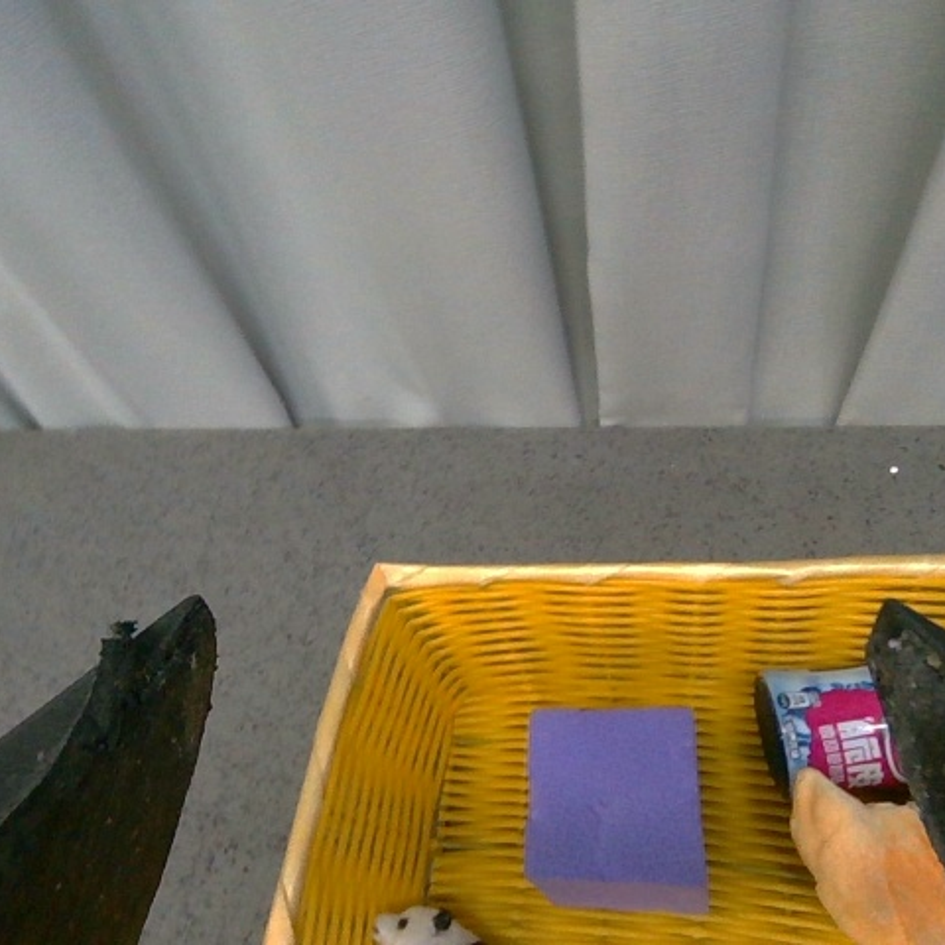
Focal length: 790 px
Sideways and up-down adjustment to point the claw at the yellow basket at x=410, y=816? (Unit: centimeters) No need to be exact. Answer: 3 centimetres to the left / 21 centimetres down.
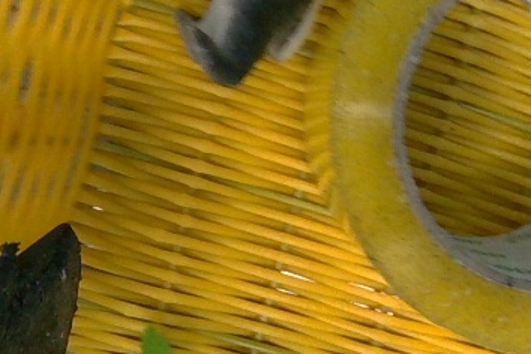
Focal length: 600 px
Sideways and up-down adjustment to point the claw at the yellow basket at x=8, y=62? (Unit: centimeters) No need to be exact. Answer: 7 centimetres to the left / 1 centimetre up.
